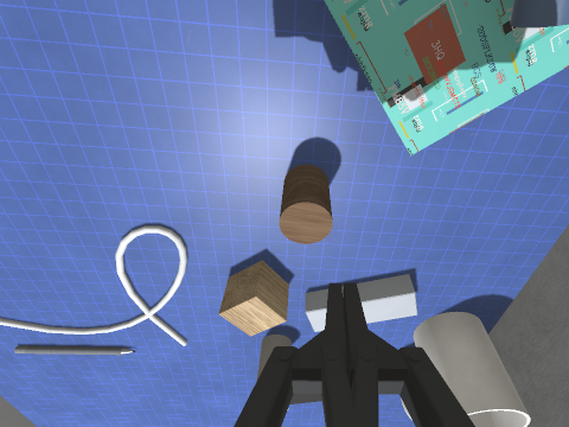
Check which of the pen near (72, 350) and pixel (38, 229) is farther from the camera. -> The pen near (72, 350).
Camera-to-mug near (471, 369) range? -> 0.279 m.
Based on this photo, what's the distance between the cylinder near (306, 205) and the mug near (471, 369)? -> 0.241 m.
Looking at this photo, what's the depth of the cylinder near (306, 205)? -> 0.194 m.
